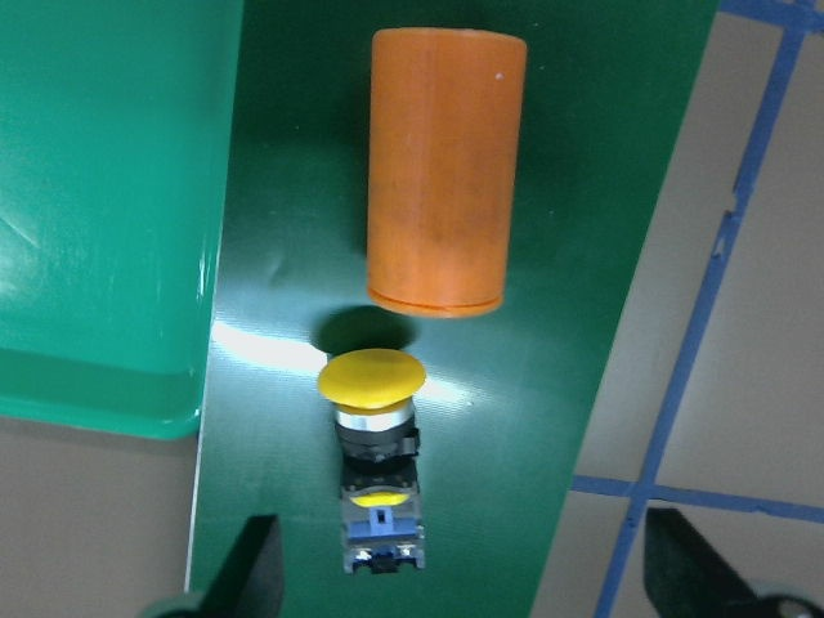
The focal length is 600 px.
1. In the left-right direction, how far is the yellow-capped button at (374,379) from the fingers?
0.027 meters to the left
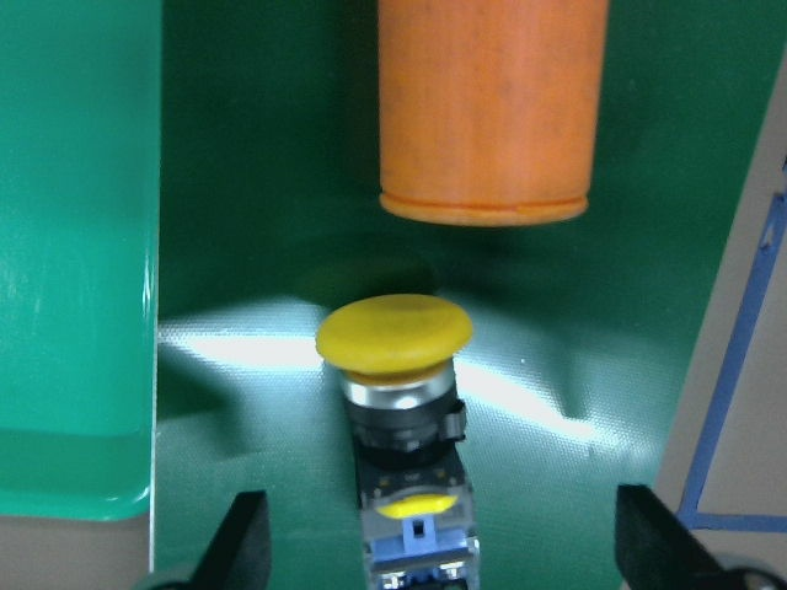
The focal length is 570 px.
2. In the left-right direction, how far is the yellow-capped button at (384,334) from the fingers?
0.014 meters to the left
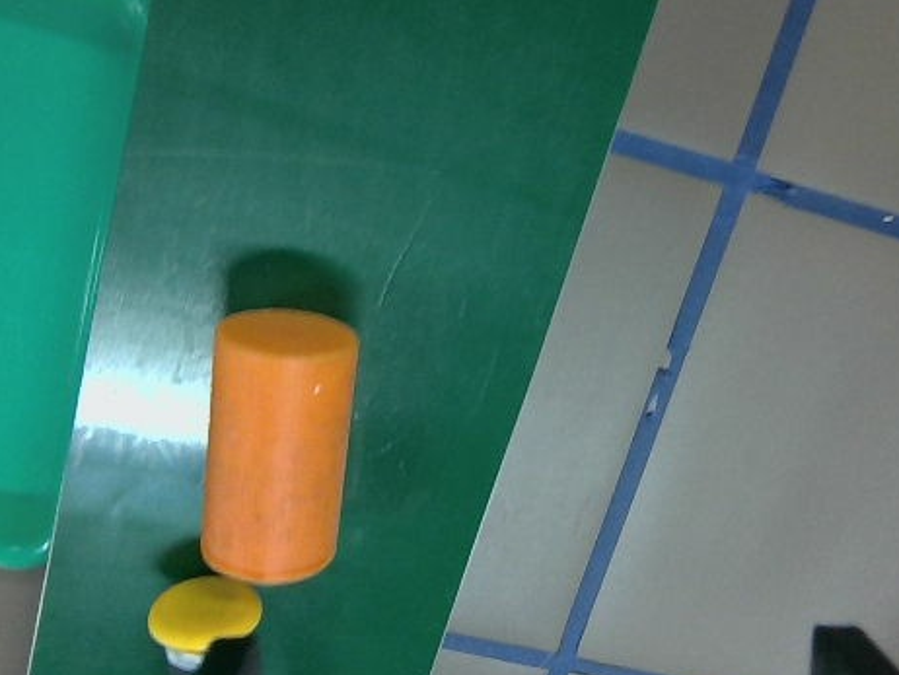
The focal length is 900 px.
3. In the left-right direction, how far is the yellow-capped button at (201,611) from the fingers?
0.108 meters to the left
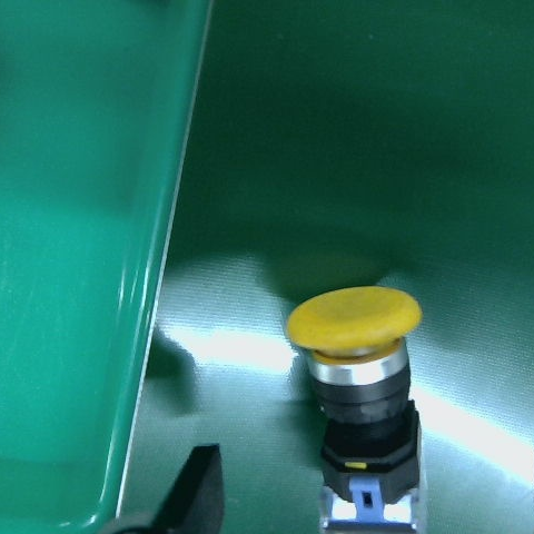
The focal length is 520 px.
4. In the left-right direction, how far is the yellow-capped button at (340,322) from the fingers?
0.011 meters to the left
